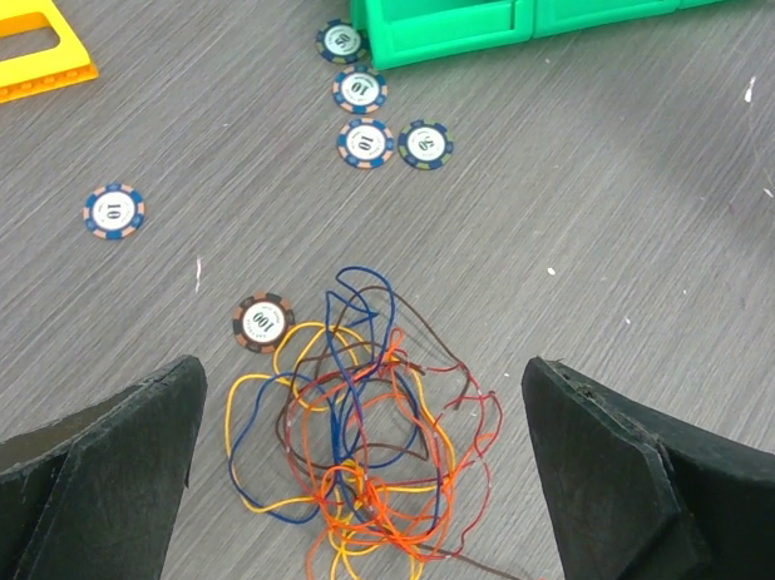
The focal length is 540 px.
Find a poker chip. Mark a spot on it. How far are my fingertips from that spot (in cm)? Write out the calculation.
Where the fingertips would meet: at (370, 369), depth ≈ 14.9 cm
Poker chip: at (114, 209), depth ≈ 36.6 cm
Forward = object depth - fingertip depth = 36.6 - 14.9 = 21.7 cm
Right of the fingertips ≈ -17.9 cm
Down from the fingertips ≈ -8.1 cm
Straight-line distance = sqrt(forward^2 + right^2 + down^2) = sqrt(21.7^2 + (-17.9)^2 + (-8.1)^2) = 29.3 cm
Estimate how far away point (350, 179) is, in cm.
38.6
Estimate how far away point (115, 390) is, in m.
0.339
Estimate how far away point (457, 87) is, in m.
0.411
